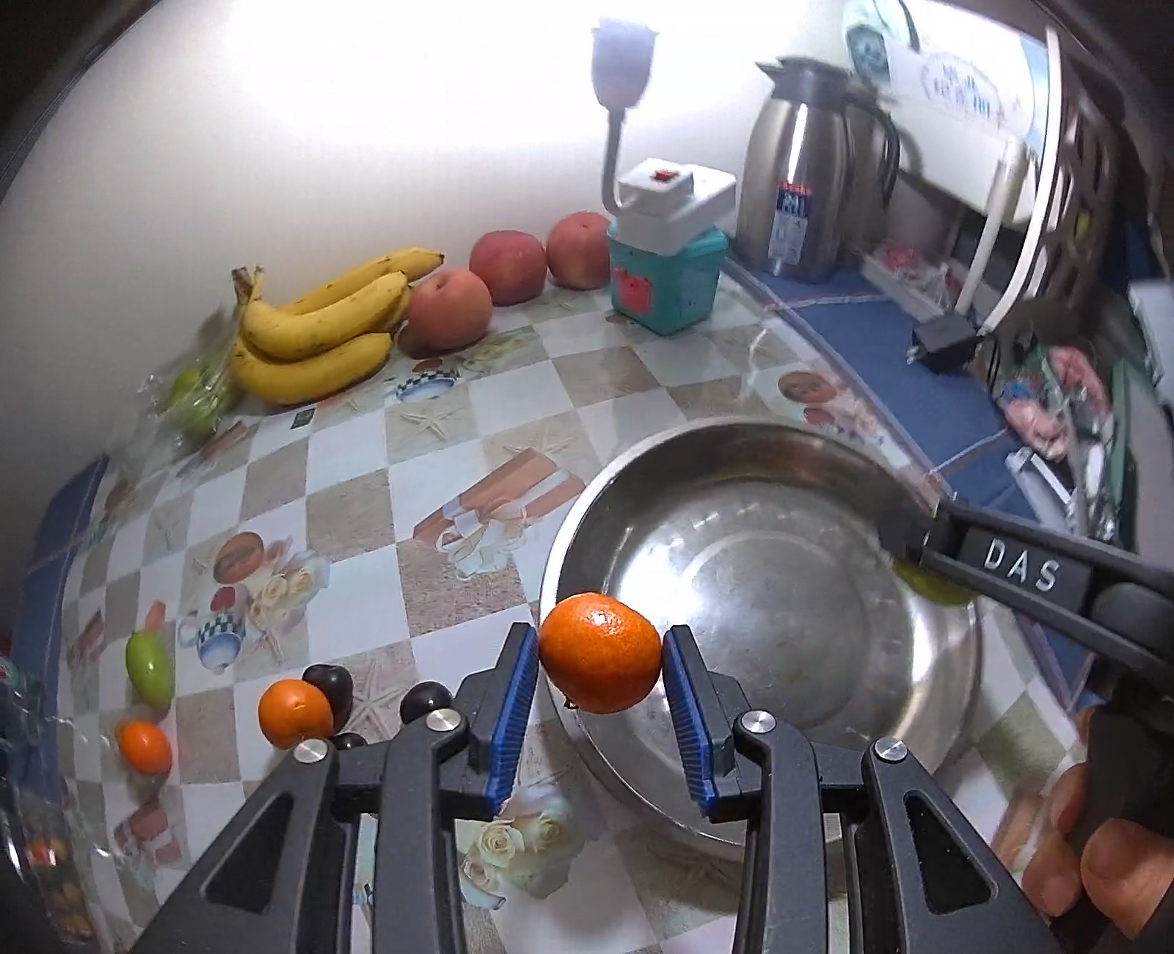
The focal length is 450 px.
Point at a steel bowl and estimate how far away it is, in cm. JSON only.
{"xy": [770, 470], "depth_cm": 25.5}
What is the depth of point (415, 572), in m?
0.236
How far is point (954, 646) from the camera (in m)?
0.176
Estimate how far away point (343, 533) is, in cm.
25.0
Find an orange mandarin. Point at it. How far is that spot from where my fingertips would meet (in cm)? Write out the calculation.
Where the fingertips would meet: pixel (593, 633), depth ≈ 13.1 cm
Orange mandarin: pixel (600, 654), depth ≈ 11.2 cm
Forward = object depth − fingertip depth = 11.2 − 13.1 = -1.9 cm
Right of the fingertips ≈ 0.2 cm
Down from the fingertips ≈ 0.0 cm
Distance = √(forward² + right² + down²) = √((-1.9)² + 0.2² + 0.0²) = 1.9 cm
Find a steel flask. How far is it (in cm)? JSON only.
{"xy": [795, 169], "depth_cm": 32.3}
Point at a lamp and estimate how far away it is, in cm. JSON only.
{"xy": [663, 282], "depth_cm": 30.5}
